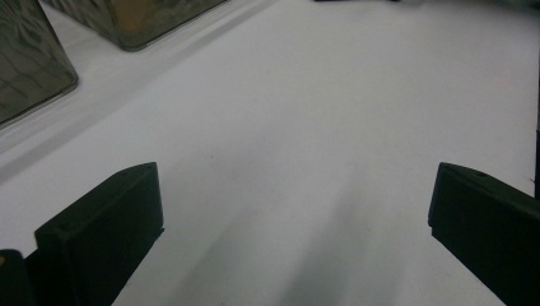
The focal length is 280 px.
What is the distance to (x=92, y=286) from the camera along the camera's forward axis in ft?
0.185

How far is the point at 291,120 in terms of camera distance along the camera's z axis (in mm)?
176

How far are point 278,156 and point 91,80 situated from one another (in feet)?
0.419

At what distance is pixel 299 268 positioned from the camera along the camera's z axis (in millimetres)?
125

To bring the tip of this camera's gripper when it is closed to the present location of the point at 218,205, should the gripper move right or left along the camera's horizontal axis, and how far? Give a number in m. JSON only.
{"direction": "left", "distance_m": 0.035}

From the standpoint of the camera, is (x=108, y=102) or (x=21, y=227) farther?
(x=108, y=102)

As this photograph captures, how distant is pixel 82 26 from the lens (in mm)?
202

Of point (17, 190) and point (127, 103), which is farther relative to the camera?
point (127, 103)

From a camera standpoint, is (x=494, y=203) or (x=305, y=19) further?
(x=305, y=19)

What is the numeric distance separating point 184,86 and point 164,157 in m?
0.056

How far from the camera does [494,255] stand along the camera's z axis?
2.64 inches

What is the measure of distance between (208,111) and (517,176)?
0.653 feet

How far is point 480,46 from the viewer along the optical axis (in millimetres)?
262

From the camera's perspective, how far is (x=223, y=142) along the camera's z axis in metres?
0.160

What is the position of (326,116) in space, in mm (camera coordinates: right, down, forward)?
(37, -24, 182)

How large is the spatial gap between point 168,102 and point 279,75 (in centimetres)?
7.9

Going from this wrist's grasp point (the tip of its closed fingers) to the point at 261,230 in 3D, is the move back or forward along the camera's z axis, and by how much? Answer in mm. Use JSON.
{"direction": "forward", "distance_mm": 20}

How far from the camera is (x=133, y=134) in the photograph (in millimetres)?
155

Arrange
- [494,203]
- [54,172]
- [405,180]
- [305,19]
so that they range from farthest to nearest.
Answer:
[305,19]
[405,180]
[54,172]
[494,203]

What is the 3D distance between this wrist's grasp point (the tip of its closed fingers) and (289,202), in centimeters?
3.5

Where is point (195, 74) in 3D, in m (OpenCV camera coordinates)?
(-0.051, -0.053, 0.188)

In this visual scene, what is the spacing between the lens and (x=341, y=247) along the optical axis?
0.133 meters

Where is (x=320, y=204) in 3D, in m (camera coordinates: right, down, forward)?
(0.026, 0.027, 0.145)

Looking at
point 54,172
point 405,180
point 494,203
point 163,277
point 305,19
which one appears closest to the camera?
point 494,203

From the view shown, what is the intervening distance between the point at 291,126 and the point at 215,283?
0.321 ft

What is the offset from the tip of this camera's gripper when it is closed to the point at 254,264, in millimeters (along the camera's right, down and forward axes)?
(-17, 42, 10)

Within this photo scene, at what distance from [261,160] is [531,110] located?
221 mm
